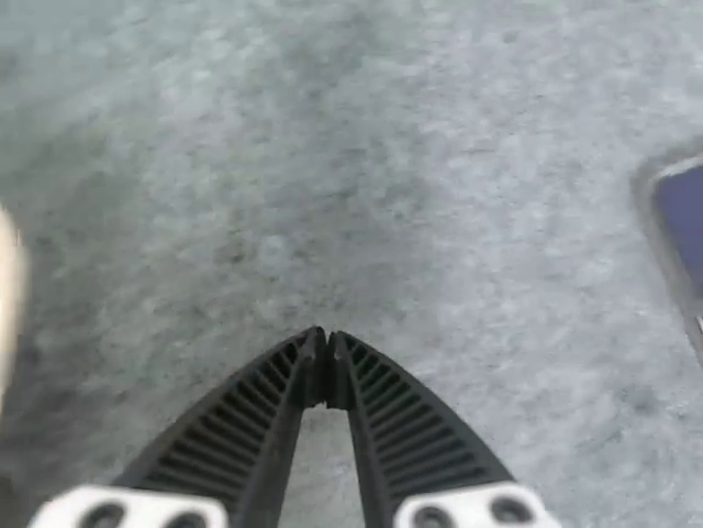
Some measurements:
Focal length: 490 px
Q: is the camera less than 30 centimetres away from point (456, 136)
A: Yes
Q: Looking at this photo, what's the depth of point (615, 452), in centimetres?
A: 20 centimetres
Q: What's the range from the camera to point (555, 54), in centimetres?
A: 24 centimetres
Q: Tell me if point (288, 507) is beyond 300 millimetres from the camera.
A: No
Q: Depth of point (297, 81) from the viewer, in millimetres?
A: 199 millimetres
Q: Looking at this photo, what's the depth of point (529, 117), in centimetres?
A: 22 centimetres
